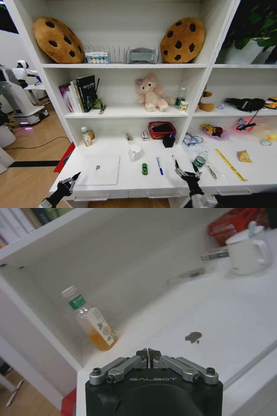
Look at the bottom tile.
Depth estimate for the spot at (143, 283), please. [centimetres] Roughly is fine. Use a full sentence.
The estimated depth of the spot at (143, 283) from the camera is 70 cm.
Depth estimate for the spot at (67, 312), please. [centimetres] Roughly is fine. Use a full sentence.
The estimated depth of the spot at (67, 312) from the camera is 64 cm.
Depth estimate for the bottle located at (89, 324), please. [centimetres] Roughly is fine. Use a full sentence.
The estimated depth of the bottle located at (89, 324) from the camera is 45 cm.
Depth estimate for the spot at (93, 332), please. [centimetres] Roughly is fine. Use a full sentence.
The estimated depth of the spot at (93, 332) from the camera is 46 cm.
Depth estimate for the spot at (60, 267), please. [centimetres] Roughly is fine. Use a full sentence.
The estimated depth of the spot at (60, 267) from the camera is 60 cm.
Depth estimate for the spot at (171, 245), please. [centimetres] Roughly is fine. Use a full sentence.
The estimated depth of the spot at (171, 245) from the camera is 70 cm.
